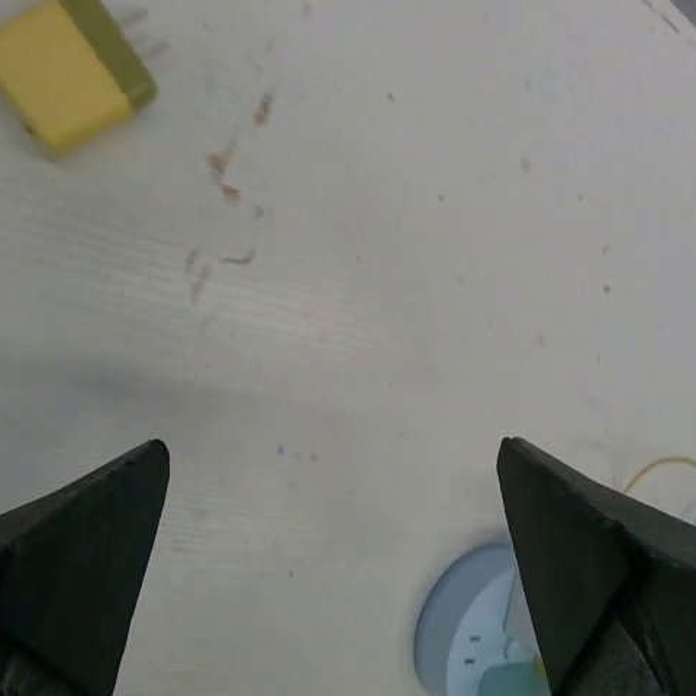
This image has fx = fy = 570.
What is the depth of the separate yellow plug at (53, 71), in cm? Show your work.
Physical size: about 4.5 cm
Endpoints: (7, 101), (121, 29)
Size in pixels = sqrt((121 - 7)^2 + (101 - 29)^2) = 135 px
Depth = focal length * physical size / size in pixels = 570 * 4.5 / 135 = 19.0 cm
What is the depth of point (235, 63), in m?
0.240
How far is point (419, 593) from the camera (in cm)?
32.0
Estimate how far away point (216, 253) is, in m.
0.244
